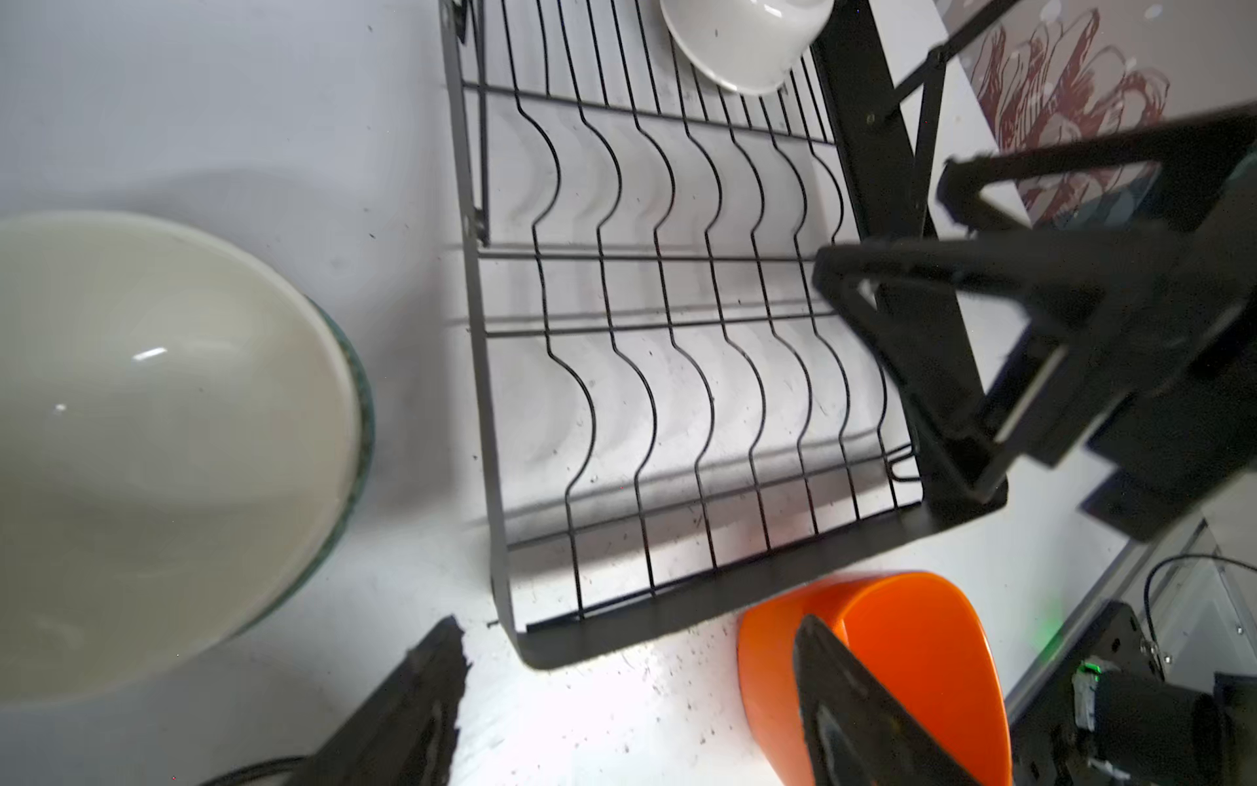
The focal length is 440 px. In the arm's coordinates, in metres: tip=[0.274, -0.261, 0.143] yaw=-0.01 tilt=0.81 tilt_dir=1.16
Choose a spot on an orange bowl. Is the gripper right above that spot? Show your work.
Orange bowl: pixel (918, 647)
Where the gripper would land: (517, 568)
Error right in the image ≈ 0.208 m
Error up in the image ≈ -0.044 m
Image right, in the arm's axes = (cos(yaw), sin(yaw)) = (cos(-0.01), sin(-0.01)) = (1.000, -0.010)
Image up, in the arm's axes = (-sin(yaw), cos(yaw)) = (0.010, 1.000)
Move = error right × image right + error up × image up = 0.208 × (1.000, -0.010) + (-0.044) × (0.010, 1.000) = (0.208, -0.046) m
Target = tip + move = (0.274, -0.261) + (0.208, -0.046) = (0.482, -0.307) m
Length of the move = √(0.208² + (-0.046)²) = 0.213 m
Lined up (within 0.02 m)? 0.213 ≥ 0.02, so no
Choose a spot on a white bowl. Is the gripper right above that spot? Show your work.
White bowl: pixel (748, 41)
Where the gripper would land: (517, 568)
Error right in the image ≈ 0.113 m
Error up in the image ≈ 0.282 m
Image right, in the arm's axes = (cos(yaw), sin(yaw)) = (cos(-0.01), sin(-0.01)) = (1.000, -0.010)
Image up, in the arm's axes = (-sin(yaw), cos(yaw)) = (0.010, 1.000)
Move = error right × image right + error up × image up = 0.113 × (1.000, -0.010) + 0.282 × (0.010, 1.000) = (0.116, 0.281) m
Target = tip + move = (0.274, -0.261) + (0.116, 0.281) = (0.390, 0.020) m
Length of the move = √(0.116² + 0.281²) = 0.304 m
Lined up (within 0.02 m)? 0.304 ≥ 0.02, so no
